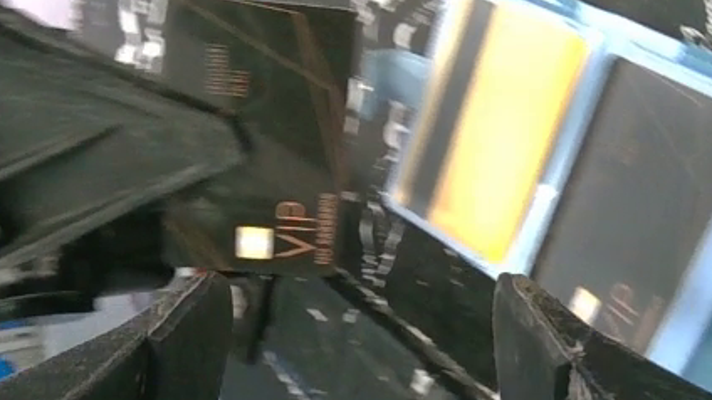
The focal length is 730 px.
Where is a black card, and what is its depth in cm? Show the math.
Pixel: (259, 57)
Endpoints: (242, 271), (263, 2)
Span in pixels = √((263 − 242)² + (271 − 2)²) = 270 px
Real span ≈ 8.1 cm
Depth = focal length × real span ÷ span in pixels = 730 × 8.1 ÷ 270 = 21.9 cm
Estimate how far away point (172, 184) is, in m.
0.205
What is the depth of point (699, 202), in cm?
19.9
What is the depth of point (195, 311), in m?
0.123
